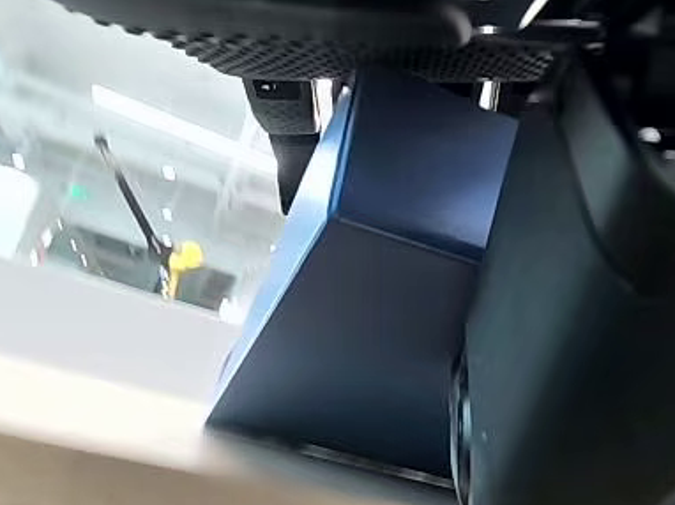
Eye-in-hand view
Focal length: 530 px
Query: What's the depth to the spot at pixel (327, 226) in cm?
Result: 8.0 cm
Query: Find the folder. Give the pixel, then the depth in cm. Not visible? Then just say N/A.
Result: (347, 334), 9.9 cm
